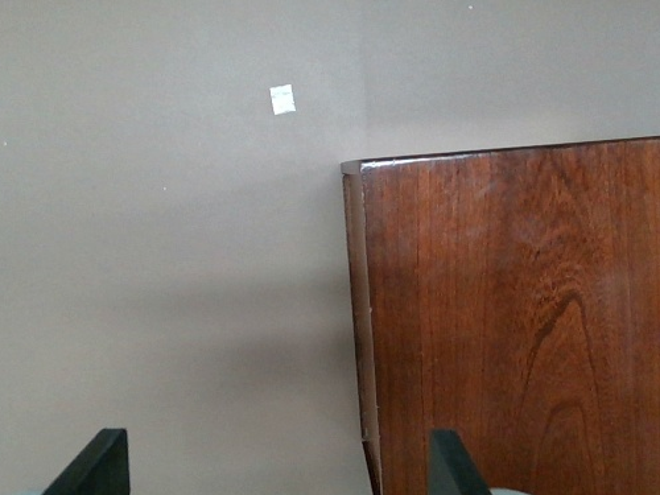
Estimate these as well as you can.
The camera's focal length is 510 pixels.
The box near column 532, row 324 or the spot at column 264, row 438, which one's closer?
The box near column 532, row 324

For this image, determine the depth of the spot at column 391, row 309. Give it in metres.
0.391 m

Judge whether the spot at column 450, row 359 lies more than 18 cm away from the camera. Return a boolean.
True

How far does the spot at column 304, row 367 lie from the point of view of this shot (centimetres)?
61.5 cm

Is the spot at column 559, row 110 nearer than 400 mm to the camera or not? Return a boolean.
False

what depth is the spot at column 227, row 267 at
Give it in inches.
23.3 in

